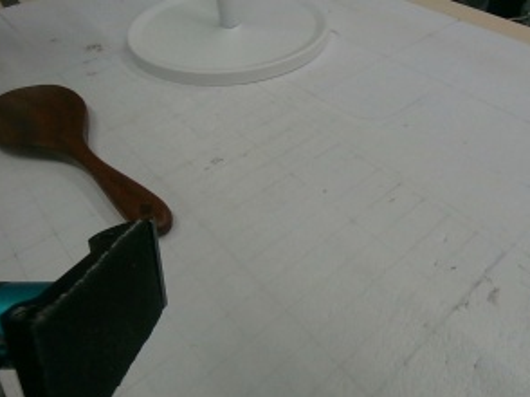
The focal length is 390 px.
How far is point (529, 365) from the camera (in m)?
0.18
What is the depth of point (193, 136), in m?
0.30
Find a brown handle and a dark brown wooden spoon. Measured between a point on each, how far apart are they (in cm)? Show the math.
Brown handle: at (137, 203), depth ~ 23.8 cm
Dark brown wooden spoon: at (31, 121), depth ~ 29.4 cm
Difference across the image ~ 12.3 cm
Depth difference = 29.4 - 23.8 = 5.6 cm
Distance = sqrt(difference across the image**2 + depth difference**2) = sqrt(12.3**2 + 5.6**2) = 13.5 cm
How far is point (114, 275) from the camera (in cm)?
7.4
